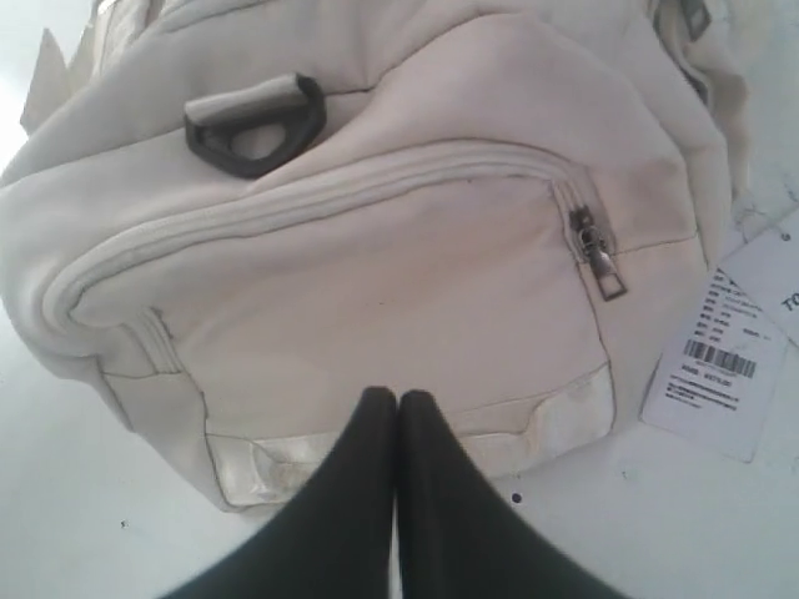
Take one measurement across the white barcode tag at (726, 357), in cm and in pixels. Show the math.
Real size ≈ 7.4 cm
Edge pixels: (694, 441), (749, 300)
Apparent size = √((749 - 694)² + (441 - 300)²) = 151 px
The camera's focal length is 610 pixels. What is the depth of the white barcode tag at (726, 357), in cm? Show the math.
Depth = focal length × real size / apparent size = 610 × 7.4 / 151 = 29.9 cm
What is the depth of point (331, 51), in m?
0.191
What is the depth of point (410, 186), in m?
0.176
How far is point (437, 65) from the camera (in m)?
0.174
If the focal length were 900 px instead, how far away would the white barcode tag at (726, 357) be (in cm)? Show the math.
Depth = focal length × real size / apparent size = 900 × 7.4 / 151 = 44.1 cm
